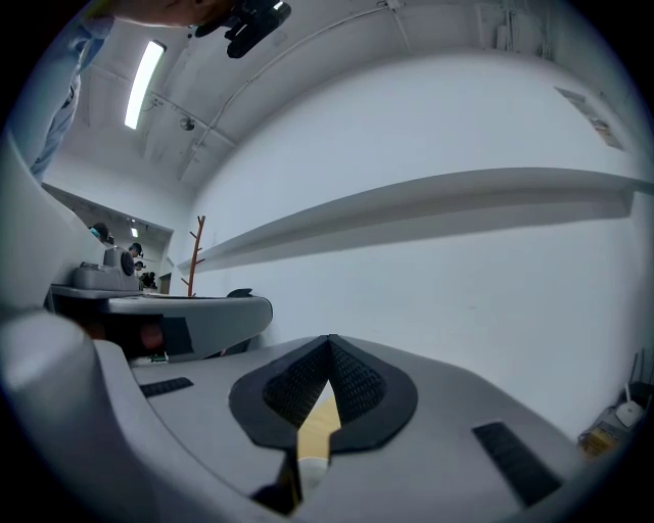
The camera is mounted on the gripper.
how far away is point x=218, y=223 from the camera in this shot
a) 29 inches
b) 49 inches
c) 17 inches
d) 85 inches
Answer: b)
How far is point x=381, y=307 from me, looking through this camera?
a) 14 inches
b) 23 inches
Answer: b)
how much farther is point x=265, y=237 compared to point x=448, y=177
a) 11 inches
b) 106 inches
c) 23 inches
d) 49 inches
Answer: c)
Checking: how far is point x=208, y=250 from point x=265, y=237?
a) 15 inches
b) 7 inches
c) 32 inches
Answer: c)
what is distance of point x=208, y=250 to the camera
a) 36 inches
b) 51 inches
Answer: b)
